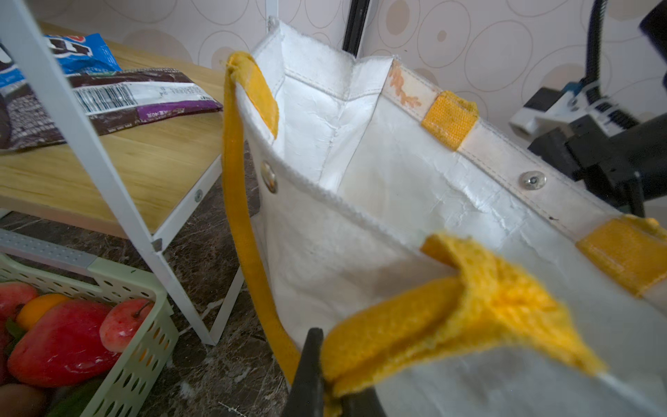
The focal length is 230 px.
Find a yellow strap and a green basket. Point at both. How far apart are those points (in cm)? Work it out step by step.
Yellow strap: pixel (452, 115), depth ≈ 20.3 cm
Green basket: pixel (123, 283), depth ≈ 17.7 cm
Difference in the image plane ≈ 29.4 cm
Depth difference = 20.3 - 17.7 = 2.6 cm
Total distance = √(difference in the image plane² + depth difference²) = √(29.4² + 2.6²) = 29.5 cm
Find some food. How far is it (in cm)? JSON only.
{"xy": [119, 327], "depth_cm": 16.2}
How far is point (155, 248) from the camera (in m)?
0.117
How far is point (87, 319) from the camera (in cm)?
17.9
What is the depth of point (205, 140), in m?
0.171
